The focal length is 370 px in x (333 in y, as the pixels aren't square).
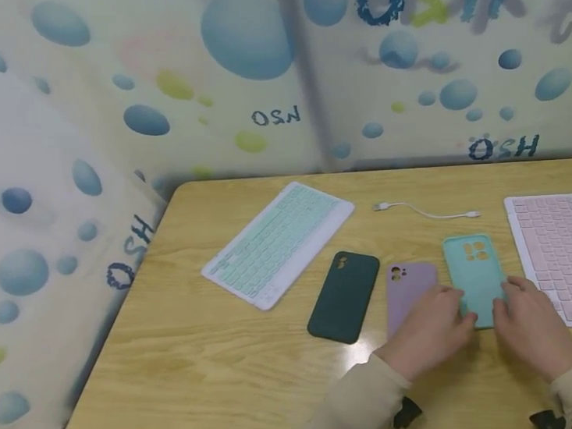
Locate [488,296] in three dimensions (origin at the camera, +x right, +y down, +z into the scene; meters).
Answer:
(0.284, 0.131, 0.483)

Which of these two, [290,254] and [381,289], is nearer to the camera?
[381,289]

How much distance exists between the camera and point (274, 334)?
539 mm

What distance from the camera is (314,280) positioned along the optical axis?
1.903ft

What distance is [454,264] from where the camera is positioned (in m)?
0.526

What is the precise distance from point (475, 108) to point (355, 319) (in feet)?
1.399

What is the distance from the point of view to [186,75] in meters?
0.582

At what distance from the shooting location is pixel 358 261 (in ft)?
1.889

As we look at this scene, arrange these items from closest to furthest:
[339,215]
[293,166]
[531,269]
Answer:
1. [531,269]
2. [339,215]
3. [293,166]

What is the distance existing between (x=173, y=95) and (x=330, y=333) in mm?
462

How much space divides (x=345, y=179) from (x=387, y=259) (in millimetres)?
215

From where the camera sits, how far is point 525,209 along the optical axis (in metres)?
0.544

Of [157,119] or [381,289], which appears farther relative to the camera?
[157,119]

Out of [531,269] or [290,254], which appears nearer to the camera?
[531,269]

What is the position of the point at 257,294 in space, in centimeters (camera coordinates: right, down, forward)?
(-3.9, 13.4, 58.6)

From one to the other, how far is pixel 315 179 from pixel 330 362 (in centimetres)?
37.4

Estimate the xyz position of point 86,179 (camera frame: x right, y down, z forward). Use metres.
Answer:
(-0.275, -0.056, 0.606)

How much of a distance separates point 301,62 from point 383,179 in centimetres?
27.5

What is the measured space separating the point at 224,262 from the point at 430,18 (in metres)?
0.510

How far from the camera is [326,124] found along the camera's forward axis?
2.114ft

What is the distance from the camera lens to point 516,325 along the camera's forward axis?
0.356 metres

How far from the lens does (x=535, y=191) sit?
567mm

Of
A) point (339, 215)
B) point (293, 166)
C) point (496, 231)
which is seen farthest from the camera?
point (293, 166)
